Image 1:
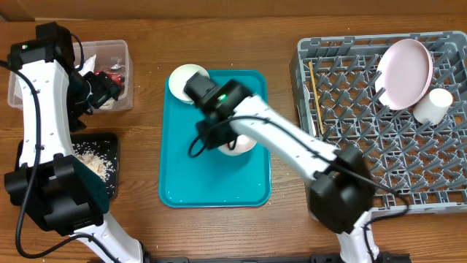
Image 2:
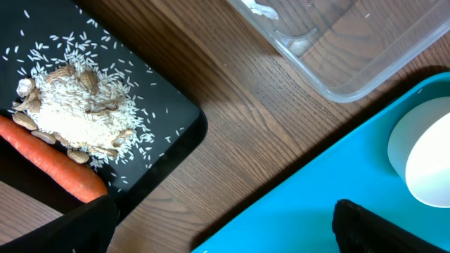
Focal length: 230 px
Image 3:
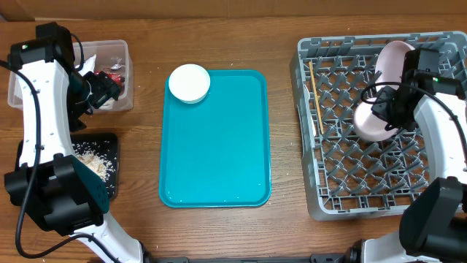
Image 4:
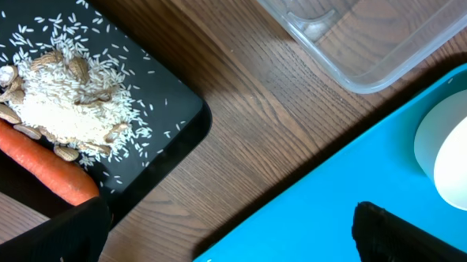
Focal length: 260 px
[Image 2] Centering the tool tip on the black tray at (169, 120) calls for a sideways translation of 6.0 cm left.
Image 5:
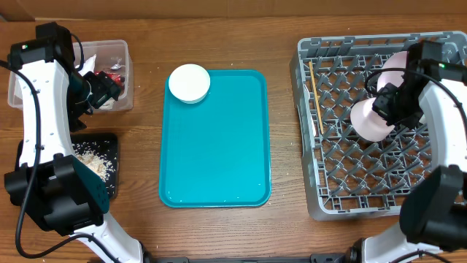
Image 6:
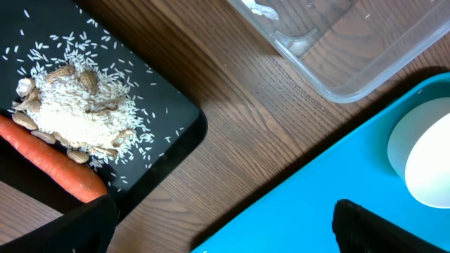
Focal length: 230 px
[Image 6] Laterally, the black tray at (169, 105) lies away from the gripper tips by 5.7 cm left.
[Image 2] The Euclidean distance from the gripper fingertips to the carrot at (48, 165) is 22.9 cm.
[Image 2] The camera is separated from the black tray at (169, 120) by 24.2 cm.
